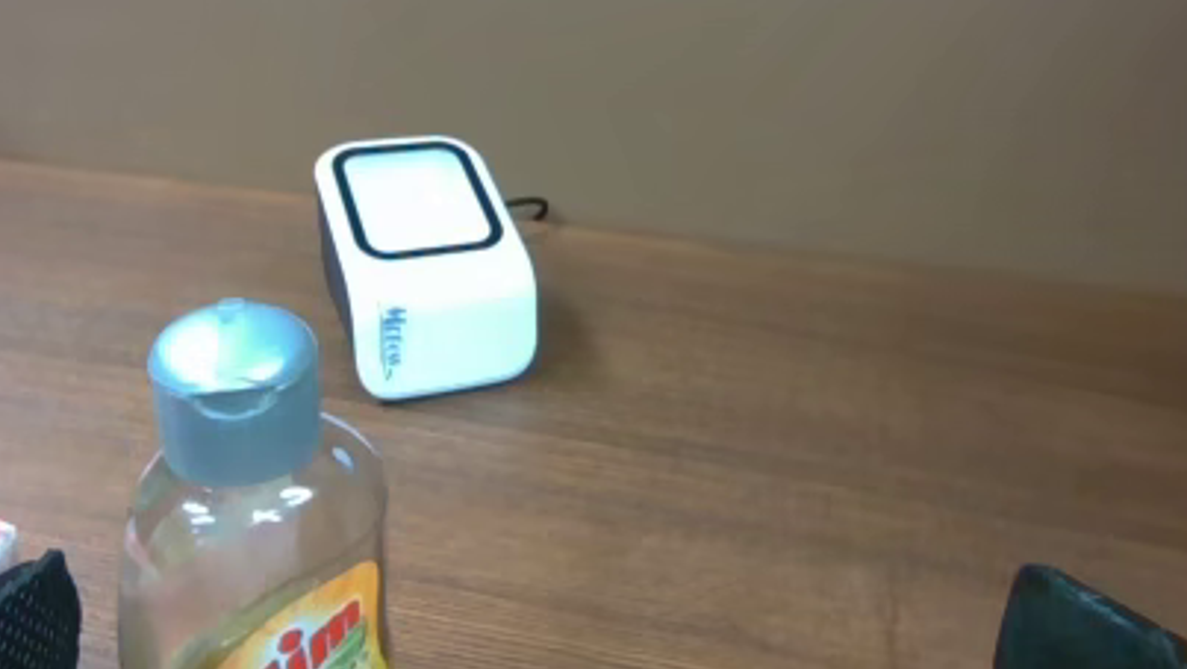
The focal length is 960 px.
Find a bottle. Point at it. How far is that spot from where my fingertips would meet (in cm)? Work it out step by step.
Where the fingertips would meet: pixel (536, 612), depth ≈ 9.5 cm
Bottle: pixel (248, 602), depth ≈ 18.8 cm
Ahead = object depth - fingertip depth = 18.8 - 9.5 = 9.3 cm
Right of the fingertips ≈ -5.7 cm
Down from the fingertips ≈ 3.3 cm
Total distance = √(ahead² + right² + down²) = √(9.3² + (-5.7)² + 3.3²) = 11.4 cm
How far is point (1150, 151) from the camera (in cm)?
55.4
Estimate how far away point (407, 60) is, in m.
0.615
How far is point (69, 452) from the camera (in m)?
0.405
